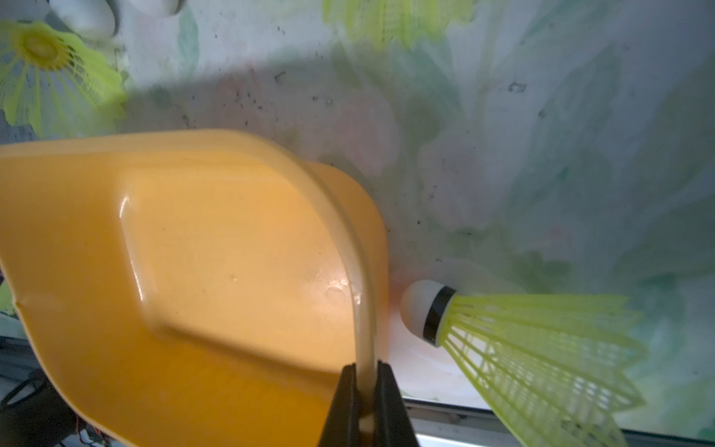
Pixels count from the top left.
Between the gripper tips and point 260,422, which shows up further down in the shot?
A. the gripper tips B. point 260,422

B

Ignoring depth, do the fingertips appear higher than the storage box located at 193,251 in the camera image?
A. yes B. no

B

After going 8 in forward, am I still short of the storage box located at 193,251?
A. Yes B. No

B

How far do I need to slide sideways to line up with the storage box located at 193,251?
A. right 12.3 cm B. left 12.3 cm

B

